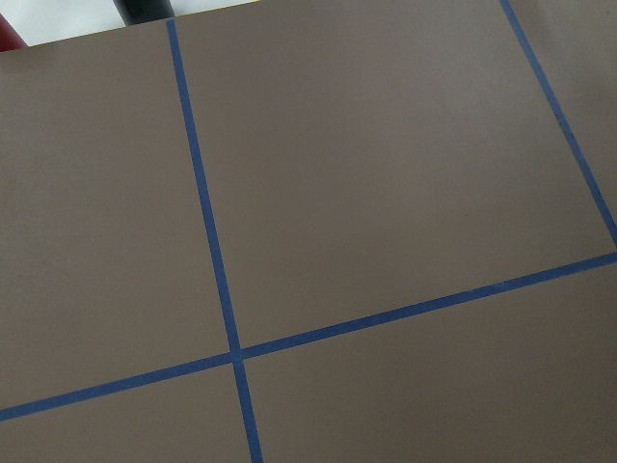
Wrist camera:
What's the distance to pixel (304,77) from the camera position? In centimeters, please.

51.1

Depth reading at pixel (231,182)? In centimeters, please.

47.2

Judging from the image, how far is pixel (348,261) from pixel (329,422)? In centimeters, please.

15.0

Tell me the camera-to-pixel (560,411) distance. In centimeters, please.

40.7

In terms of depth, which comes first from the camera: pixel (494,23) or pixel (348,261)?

pixel (348,261)

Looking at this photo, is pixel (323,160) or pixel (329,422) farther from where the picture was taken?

pixel (323,160)

